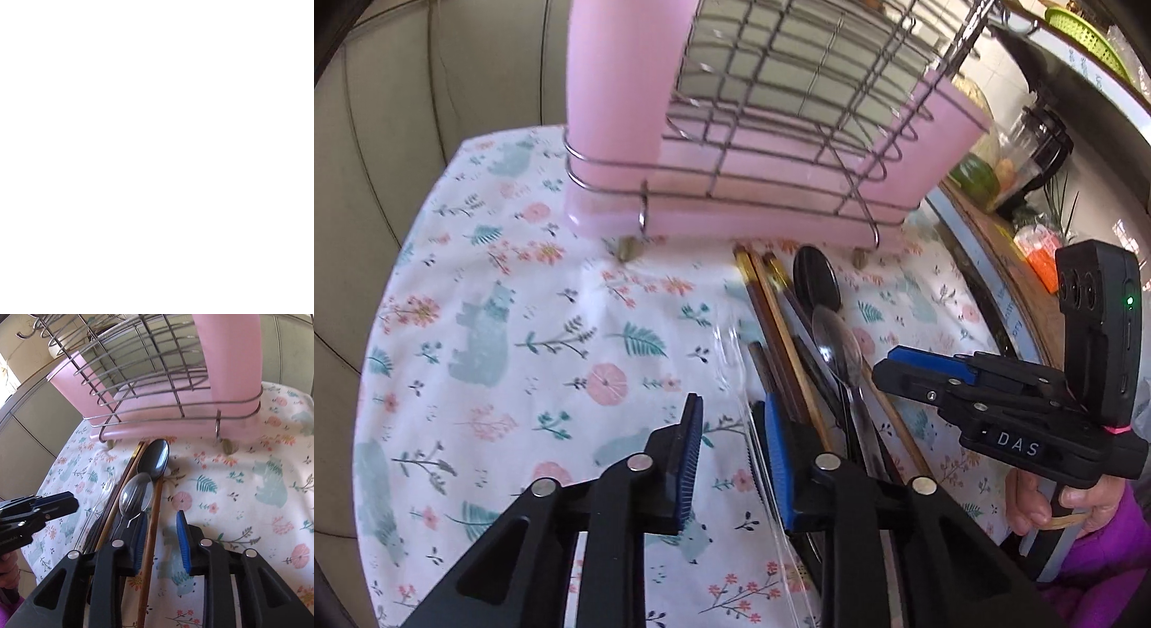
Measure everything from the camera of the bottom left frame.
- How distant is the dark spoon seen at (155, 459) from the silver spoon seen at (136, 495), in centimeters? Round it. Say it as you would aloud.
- Four centimetres.
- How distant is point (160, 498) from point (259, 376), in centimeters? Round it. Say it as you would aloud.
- Fifteen centimetres.
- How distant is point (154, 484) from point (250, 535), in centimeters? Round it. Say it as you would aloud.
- Eleven centimetres.
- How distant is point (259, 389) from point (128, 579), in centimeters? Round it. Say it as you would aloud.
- Twenty-two centimetres.
